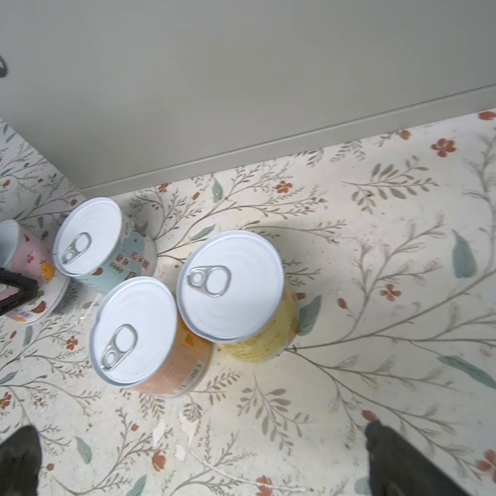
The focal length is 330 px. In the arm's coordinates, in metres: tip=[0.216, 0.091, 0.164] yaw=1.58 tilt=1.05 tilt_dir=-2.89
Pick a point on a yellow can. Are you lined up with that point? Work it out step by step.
Yellow can: pixel (238, 308)
Spot straight below the gripper: (295, 455)
Offset right in the picture ≈ -0.015 m
Offset up in the picture ≈ 0.077 m
Picture right, in the arm's axes = (cos(yaw), sin(yaw)) = (cos(1.58), sin(1.58)) = (-0.009, 1.000)
Picture up, in the arm's axes = (-sin(yaw), cos(yaw)) = (-1.000, -0.009)
Move = offset right × picture right + offset up × picture up = -0.015 × (-0.009, 1.000) + 0.077 × (-1.000, -0.009) = (-0.077, -0.016) m
Target = tip + move = (0.216, 0.091) + (-0.077, -0.016) = (0.139, 0.075) m
Length of the move = √((-0.077)² + (-0.016)²) = 0.079 m
Lined up (within 0.02 m)? 0.079 ≥ 0.02, so no
